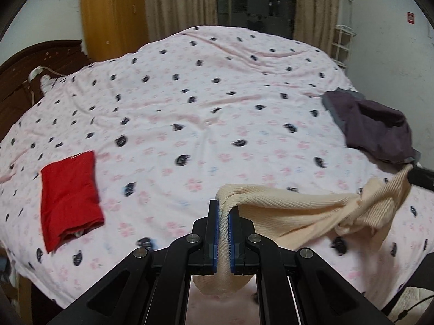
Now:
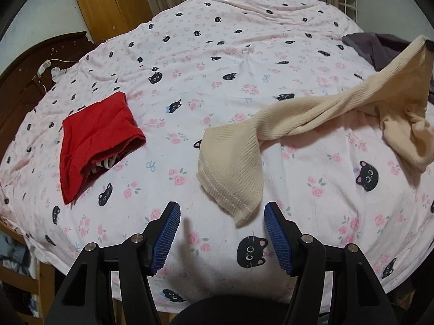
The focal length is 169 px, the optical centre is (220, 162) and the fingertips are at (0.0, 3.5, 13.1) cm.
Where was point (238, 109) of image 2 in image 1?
[175, 214]
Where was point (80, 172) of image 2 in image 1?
[58, 236]
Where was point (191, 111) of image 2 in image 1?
[139, 206]
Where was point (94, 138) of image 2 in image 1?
[67, 206]
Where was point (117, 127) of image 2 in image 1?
[82, 205]
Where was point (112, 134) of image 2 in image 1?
[79, 212]
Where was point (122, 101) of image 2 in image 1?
[88, 173]
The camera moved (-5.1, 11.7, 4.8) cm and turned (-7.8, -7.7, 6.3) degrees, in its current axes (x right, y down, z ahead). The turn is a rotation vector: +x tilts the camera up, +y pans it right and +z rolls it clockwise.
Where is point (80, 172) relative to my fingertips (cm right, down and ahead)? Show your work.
Match in image 1: (58, 236)
Lens distortion: too large to triangulate
Depth by eye ≈ 17.1 cm
Right of the camera ≈ -19.0 cm
Down from the camera ≈ 1.3 cm
From the fingertips = (right, down, depth) − fingertips = (-19.0, 1.3, 17.1) − (0.0, 3.5, 13.1) = (-19.0, -2.2, 4.0) cm
Would closing now pinch that exact spot? no
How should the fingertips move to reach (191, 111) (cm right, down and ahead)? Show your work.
Match in image 1: (139, 206)
Lens distortion: too large to triangulate
Depth by eye ≈ 22.6 cm
Right of the camera ≈ -3.9 cm
Down from the camera ≈ -7.1 cm
From the fingertips = (right, down, depth) − fingertips = (-3.9, -7.1, 22.6) − (0.0, 3.5, 13.1) = (-3.9, -10.6, 9.5) cm
Would closing now pinch that exact spot? no
